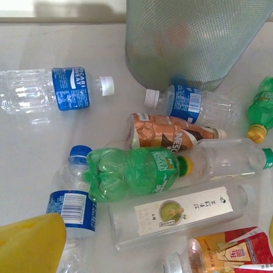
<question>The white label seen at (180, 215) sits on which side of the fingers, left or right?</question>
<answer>Should be right.</answer>
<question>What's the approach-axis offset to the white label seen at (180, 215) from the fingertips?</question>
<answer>5.3 inches from the fingertips.</answer>
